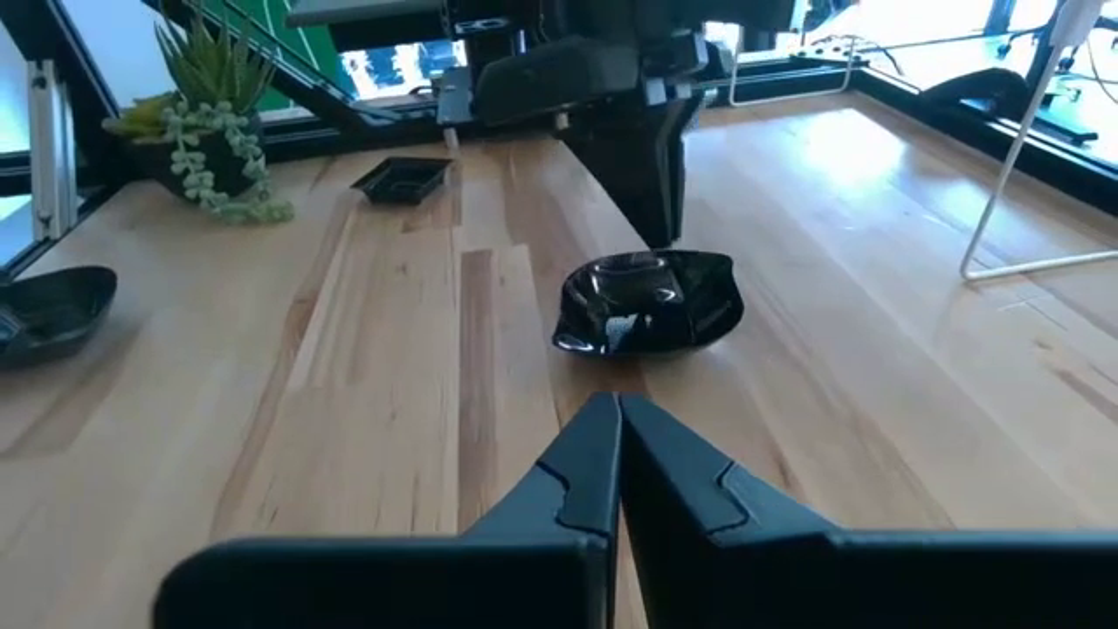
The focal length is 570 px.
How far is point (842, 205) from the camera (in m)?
0.390
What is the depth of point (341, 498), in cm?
22.7
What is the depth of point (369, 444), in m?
0.248
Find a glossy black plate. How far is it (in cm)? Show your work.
Location: (650, 303)
Edge pixels: (561, 309), (739, 297)
Size in the image = √((739 - 561)² + (309 - 297)²) = 178 px
True size ≈ 8.5 cm
Depth = focal length × true size / size in the image = 570 × 8.5 / 178 = 27.2 cm
